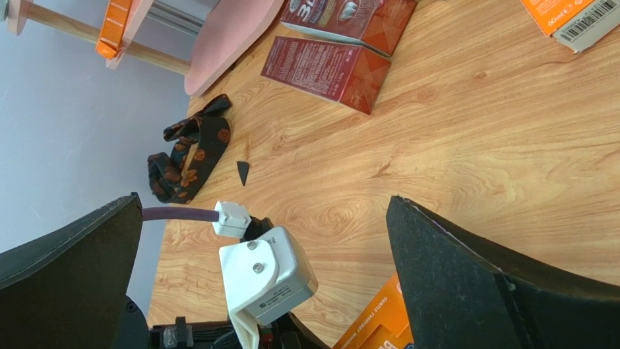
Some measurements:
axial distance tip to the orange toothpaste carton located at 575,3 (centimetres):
13.6
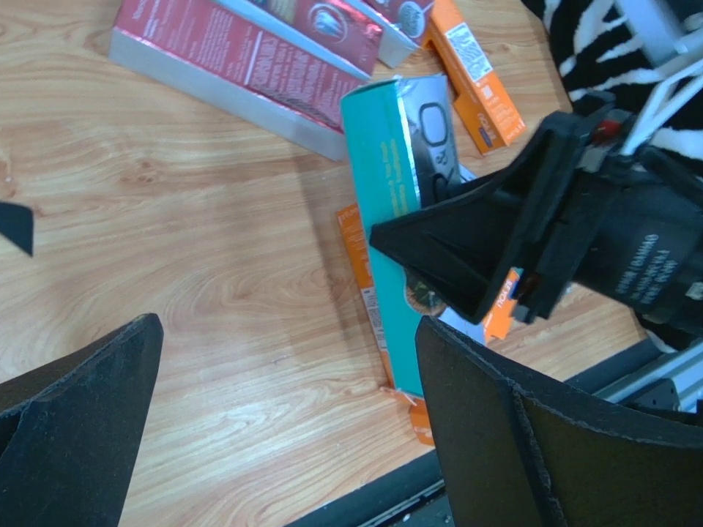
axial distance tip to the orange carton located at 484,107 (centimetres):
33.3
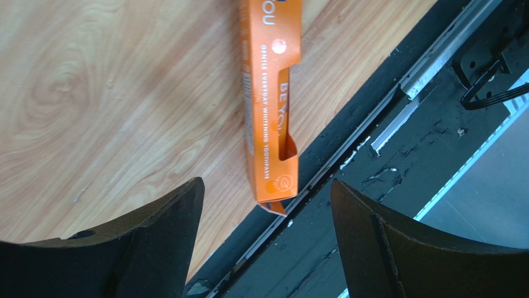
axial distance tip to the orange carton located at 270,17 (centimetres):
7.9
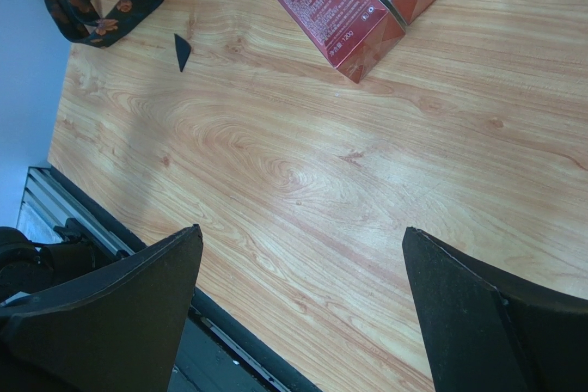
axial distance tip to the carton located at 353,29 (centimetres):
18.1
